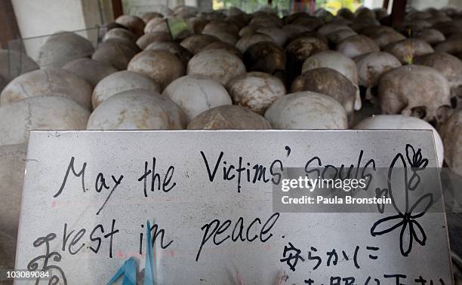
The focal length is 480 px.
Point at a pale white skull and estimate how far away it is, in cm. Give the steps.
Position in the image: (402, 126)
Edges: (361, 121), (441, 141)
Span in pixels = sqrt((441 - 361)^2 + (141 - 121)^2) = 82 px
Real span ≈ 13.8 cm
Distance from the camera = focal length * real span / span in pixels = 480 * 13.8 / 82 = 80.8 cm
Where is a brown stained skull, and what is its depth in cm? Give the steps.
Position in the image: (229, 119)
Edges: (191, 121), (269, 122)
Span in pixels = sqrt((269 - 191)^2 + (122 - 121)^2) = 78 px
Real span ≈ 11.7 cm
Distance from the camera = focal length * real span / span in pixels = 480 * 11.7 / 78 = 72.0 cm
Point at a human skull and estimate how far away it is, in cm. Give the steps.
Position in the image: (137, 112)
Edges: (91, 113), (182, 111)
Span in pixels = sqrt((182 - 91)^2 + (113 - 111)^2) = 91 px
Real span ≈ 14.1 cm
Distance from the camera = focal length * real span / span in pixels = 480 * 14.1 / 91 = 74.4 cm
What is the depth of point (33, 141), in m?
0.467
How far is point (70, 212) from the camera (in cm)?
46.0
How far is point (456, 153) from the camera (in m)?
0.794
